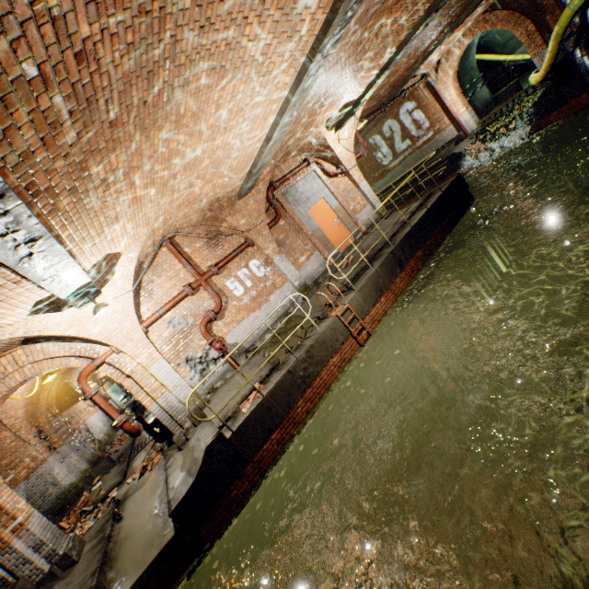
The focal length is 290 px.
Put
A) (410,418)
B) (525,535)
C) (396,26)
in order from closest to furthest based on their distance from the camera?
(525,535), (396,26), (410,418)

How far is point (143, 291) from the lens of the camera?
838 cm

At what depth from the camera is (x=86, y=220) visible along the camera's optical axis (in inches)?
171

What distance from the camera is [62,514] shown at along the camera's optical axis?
10.6 meters

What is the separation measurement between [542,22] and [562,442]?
16.6 meters

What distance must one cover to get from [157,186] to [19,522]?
8003 mm

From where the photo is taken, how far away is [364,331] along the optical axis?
8.40m

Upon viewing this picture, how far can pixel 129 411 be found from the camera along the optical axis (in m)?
20.3

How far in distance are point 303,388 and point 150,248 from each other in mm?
5597

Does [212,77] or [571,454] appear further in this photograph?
[571,454]

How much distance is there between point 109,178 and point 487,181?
707 inches

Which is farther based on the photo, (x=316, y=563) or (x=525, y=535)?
(x=316, y=563)

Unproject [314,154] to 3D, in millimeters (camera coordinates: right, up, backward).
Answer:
(783, 5555, -11656)

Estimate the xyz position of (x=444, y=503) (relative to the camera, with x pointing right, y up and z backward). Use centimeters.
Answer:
(365, -511, -719)

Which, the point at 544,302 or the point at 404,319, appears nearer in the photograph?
the point at 404,319

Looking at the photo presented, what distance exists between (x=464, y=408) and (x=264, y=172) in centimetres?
937

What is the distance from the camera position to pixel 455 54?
15.0m

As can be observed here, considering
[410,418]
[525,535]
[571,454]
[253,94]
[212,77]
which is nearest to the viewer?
[212,77]

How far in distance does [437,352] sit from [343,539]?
19.4 feet

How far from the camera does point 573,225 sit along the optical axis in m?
12.8

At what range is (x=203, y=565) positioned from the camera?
6.07 metres

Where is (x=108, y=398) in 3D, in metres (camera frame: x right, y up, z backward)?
(-15.02, -8.42, -23.73)

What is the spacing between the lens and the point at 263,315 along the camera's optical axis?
32.0ft
